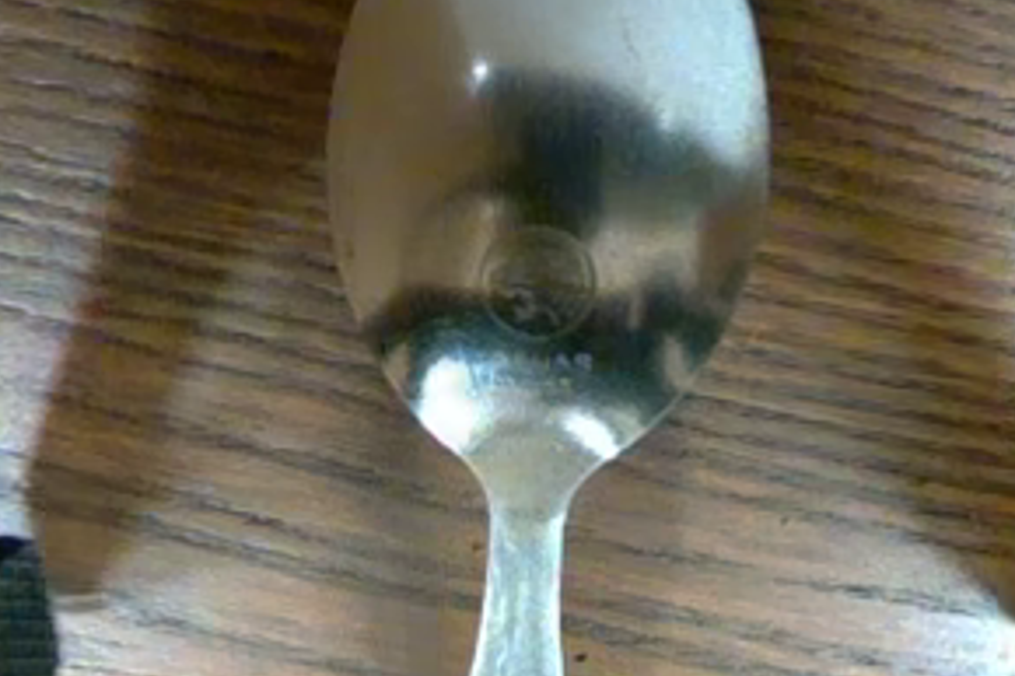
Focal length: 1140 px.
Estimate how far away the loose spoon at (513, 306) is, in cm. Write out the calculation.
Physical size ≈ 2.6 cm
Edge pixels: (351, 306), (733, 306)
Size in pixels = 733 - 351 = 382 px
Depth = focal length × physical size / size in pixels = 1140 × 2.6 / 382 = 7.8 cm
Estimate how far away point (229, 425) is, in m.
0.092
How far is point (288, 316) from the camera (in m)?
0.088
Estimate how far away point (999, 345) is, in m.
0.088
